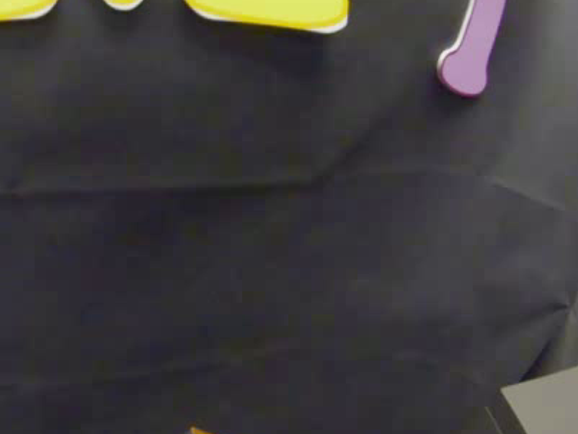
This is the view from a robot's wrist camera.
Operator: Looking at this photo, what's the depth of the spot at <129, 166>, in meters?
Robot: about 0.396 meters
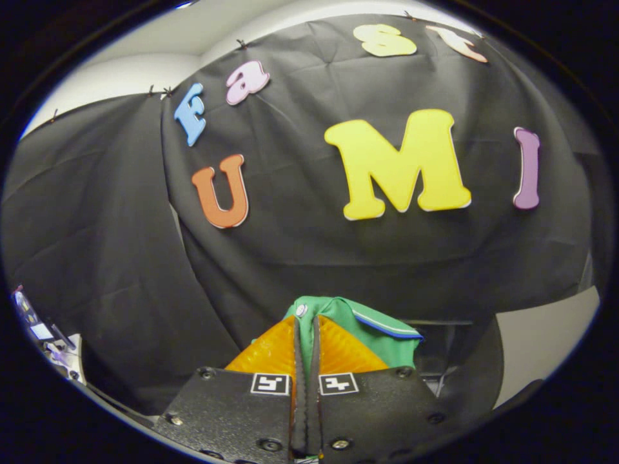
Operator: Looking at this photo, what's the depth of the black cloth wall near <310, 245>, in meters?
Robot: about 0.701 meters
